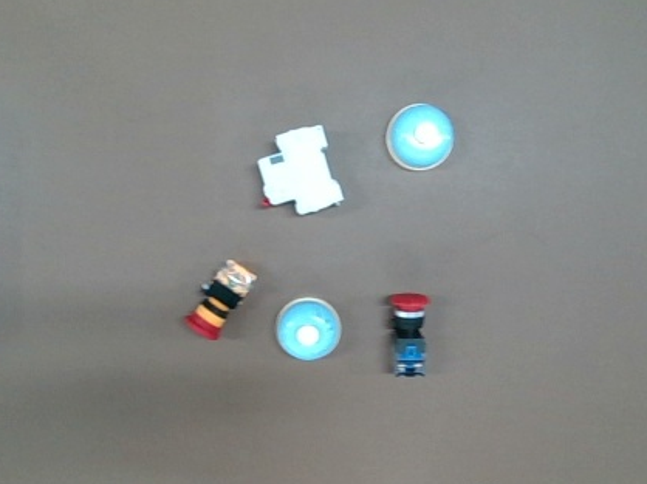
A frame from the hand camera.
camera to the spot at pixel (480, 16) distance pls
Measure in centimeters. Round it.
The spot at pixel (480, 16) sits about 59 cm away.

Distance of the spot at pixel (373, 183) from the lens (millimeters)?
601 mm, roughly.

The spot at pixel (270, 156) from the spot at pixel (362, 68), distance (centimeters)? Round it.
Roughly 13 cm in a straight line.

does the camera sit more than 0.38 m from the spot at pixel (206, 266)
Yep.

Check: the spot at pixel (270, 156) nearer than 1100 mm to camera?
Yep.

